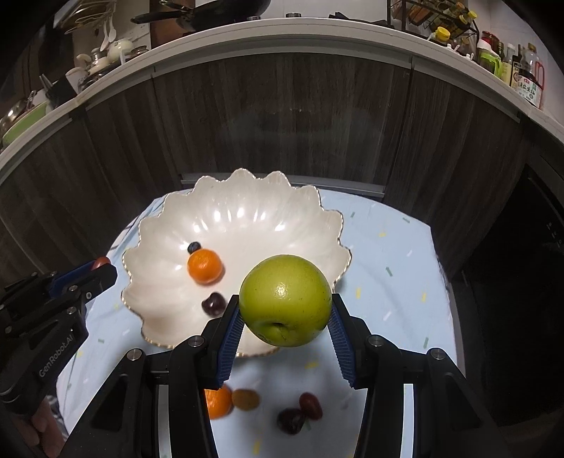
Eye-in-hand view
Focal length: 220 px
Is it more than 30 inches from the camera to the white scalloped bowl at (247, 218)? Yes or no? no
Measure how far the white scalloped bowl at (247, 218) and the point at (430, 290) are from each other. 11.7 inches
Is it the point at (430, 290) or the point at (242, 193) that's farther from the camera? the point at (242, 193)
